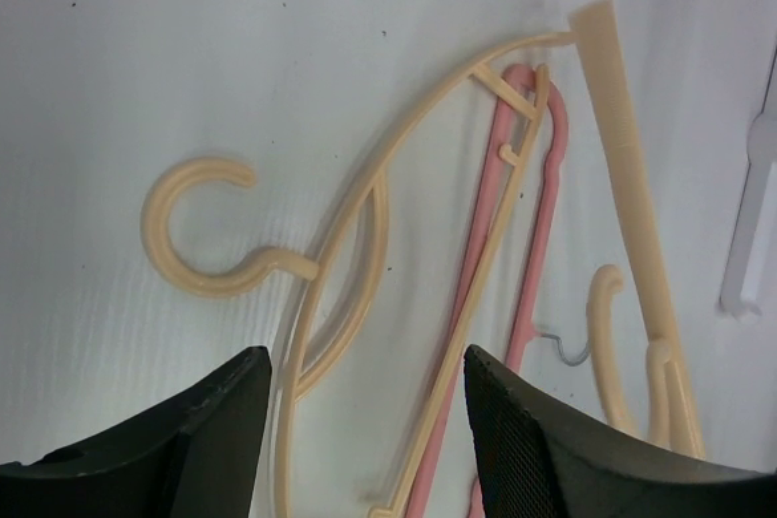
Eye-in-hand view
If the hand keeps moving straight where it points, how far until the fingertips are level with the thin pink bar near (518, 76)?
That'd be 24.3 centimeters.
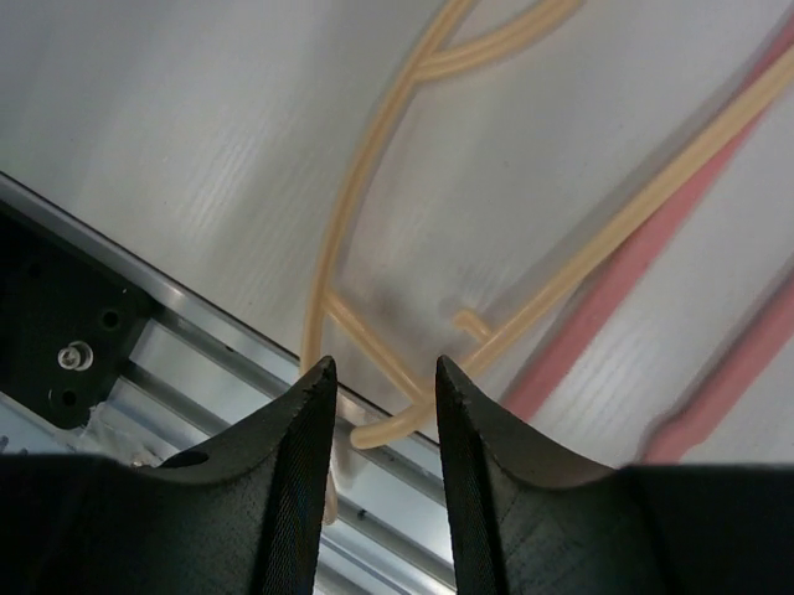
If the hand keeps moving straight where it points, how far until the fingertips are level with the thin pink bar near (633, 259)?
That'd be 5.6 centimeters.
